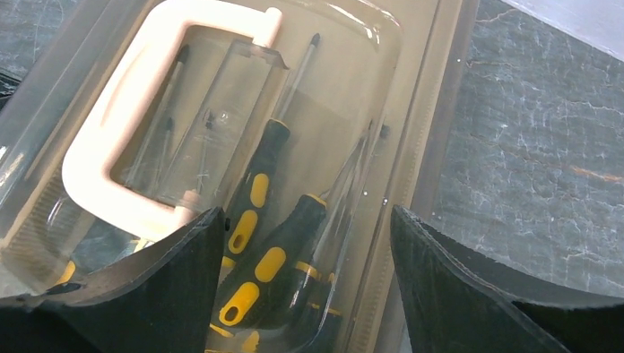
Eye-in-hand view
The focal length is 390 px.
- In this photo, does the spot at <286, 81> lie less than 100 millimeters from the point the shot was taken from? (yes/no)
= No
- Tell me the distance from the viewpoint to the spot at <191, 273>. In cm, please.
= 10.7
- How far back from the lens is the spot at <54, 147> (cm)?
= 16.6
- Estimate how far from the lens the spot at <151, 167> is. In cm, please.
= 16.0
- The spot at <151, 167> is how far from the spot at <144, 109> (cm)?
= 2.8
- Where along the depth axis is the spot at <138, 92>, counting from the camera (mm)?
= 169
